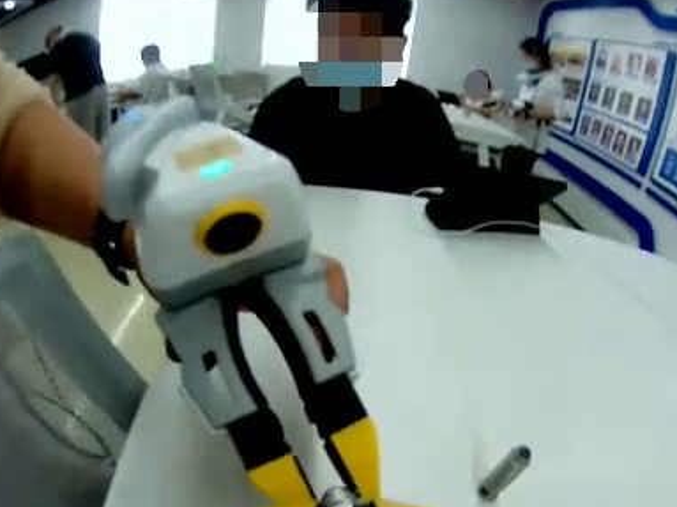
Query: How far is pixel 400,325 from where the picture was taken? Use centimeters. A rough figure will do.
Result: 36 centimeters
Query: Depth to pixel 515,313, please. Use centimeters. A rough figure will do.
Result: 40 centimeters
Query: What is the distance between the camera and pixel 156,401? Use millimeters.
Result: 252 millimeters
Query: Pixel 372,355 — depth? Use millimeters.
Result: 319 millimeters
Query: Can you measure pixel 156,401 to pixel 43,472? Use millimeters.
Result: 116 millimeters
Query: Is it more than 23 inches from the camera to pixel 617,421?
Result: No
